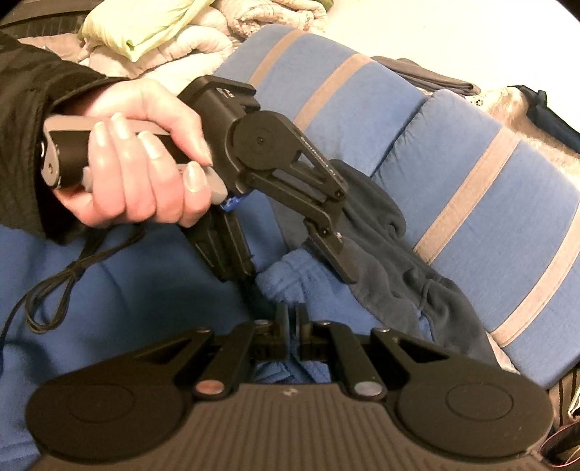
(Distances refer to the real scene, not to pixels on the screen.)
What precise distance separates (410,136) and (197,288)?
46.5 cm

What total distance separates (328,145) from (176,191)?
0.469 m

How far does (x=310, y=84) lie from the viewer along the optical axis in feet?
1.837

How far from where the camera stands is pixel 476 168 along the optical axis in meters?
0.381

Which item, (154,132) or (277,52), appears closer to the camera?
(154,132)

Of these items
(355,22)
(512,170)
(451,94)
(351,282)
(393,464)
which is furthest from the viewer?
(355,22)

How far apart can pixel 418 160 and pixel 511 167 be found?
0.612ft

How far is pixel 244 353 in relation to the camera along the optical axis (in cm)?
7.6

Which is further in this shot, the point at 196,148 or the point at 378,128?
the point at 378,128

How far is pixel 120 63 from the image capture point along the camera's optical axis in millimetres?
493

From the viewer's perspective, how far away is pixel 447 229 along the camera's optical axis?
0.418m

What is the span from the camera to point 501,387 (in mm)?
43

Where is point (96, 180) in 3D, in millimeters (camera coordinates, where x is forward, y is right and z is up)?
(113, -102, 35)

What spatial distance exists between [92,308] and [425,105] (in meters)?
0.626

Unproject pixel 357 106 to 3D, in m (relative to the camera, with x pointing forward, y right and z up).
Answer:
(0.516, 0.149, 0.304)

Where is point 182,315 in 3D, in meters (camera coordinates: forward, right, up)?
(0.238, -0.102, -0.066)

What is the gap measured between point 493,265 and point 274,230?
37.2 centimetres

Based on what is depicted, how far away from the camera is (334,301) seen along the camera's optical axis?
0.595 ft

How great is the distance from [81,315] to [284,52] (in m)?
0.729

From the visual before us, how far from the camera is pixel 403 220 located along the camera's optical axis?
1.517 ft

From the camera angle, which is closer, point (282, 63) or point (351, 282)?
point (351, 282)

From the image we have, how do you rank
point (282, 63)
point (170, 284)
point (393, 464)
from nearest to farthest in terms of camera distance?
point (393, 464), point (170, 284), point (282, 63)

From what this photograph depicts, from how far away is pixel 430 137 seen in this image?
0.434 metres
